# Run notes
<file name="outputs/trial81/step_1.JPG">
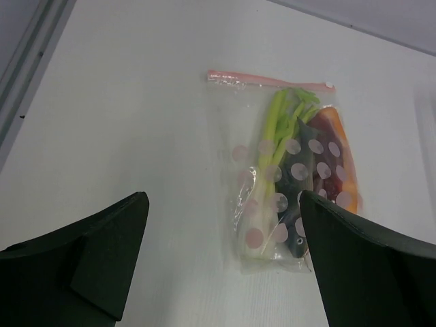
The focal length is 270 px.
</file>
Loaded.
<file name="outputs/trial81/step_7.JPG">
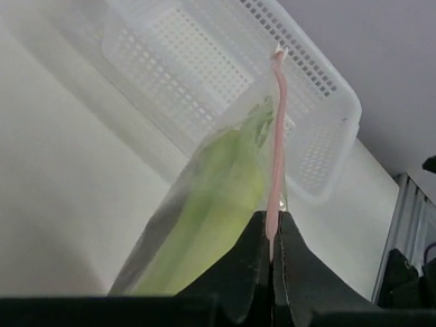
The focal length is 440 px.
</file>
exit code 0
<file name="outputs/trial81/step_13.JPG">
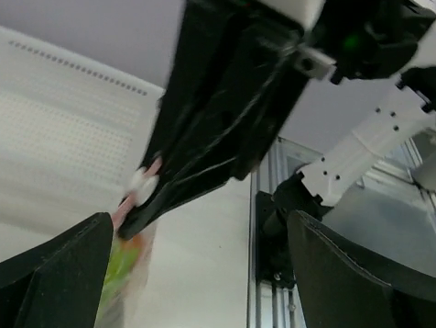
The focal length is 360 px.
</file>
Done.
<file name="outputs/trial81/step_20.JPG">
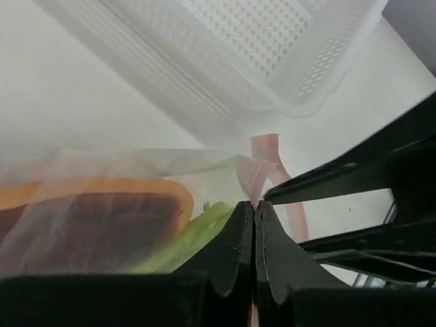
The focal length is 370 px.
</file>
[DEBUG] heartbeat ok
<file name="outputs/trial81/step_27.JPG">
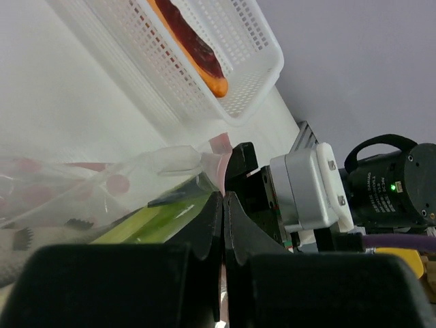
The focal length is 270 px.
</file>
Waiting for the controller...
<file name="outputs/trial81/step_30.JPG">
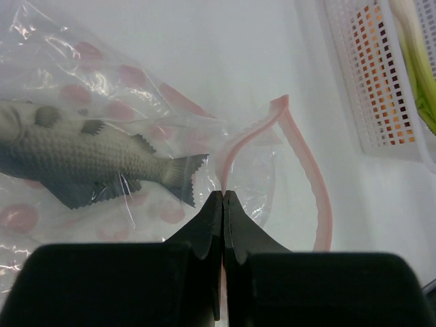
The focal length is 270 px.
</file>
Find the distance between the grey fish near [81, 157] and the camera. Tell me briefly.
About 20.9 centimetres.
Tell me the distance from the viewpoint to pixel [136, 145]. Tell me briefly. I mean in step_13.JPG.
It's 66.5 centimetres away.
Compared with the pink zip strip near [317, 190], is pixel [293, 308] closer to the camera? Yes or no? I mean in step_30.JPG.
Yes
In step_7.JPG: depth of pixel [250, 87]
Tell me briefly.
It's 66.4 centimetres away.
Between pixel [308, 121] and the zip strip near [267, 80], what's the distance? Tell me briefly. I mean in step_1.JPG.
It comes to 11.2 centimetres.
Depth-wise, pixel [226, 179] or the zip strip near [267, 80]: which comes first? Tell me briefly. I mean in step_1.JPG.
The closer one is pixel [226, 179].
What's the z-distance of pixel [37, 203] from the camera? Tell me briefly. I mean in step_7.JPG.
It's roughly 42.2 centimetres from the lens.
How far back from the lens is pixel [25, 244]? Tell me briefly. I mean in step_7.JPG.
Pixel [25, 244] sits about 40.1 centimetres away.
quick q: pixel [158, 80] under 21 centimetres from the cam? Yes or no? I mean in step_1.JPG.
No
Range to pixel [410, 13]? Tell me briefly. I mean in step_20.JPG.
It's about 60.0 centimetres away.
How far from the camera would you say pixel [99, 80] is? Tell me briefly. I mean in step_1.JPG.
41.8 centimetres, roughly.
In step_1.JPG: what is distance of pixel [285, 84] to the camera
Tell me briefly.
Maybe 50.1 centimetres.
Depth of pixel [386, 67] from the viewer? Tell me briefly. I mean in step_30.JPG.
About 35.2 centimetres from the camera.
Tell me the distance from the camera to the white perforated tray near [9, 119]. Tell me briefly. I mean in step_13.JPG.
Looks like 59.9 centimetres.
